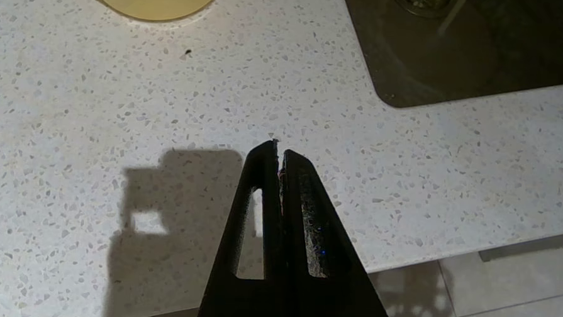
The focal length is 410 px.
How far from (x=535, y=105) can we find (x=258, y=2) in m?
0.208

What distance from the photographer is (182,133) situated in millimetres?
258

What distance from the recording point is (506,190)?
0.908 feet

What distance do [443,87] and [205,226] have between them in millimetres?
190

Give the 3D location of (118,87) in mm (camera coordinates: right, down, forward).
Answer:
(-108, -48, 263)

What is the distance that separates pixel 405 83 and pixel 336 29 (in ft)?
0.206

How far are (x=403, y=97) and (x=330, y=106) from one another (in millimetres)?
52

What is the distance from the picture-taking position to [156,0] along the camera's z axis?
25.9 centimetres

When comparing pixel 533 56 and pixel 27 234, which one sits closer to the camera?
pixel 27 234

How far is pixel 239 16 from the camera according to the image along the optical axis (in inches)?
11.69

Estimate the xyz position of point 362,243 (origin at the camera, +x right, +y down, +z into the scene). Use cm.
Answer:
(4.8, 5.2, 25.2)

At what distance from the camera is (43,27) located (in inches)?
10.60

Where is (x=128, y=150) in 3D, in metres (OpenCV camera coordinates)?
(-0.097, -0.005, 0.249)

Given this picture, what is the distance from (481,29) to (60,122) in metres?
0.306

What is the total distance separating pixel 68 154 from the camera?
24.2 cm

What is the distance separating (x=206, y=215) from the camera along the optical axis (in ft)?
0.797

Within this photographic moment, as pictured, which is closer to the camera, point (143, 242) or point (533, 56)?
point (143, 242)

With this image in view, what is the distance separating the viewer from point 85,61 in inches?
10.46

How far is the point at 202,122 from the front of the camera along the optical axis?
26.3 centimetres

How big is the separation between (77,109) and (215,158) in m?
0.096
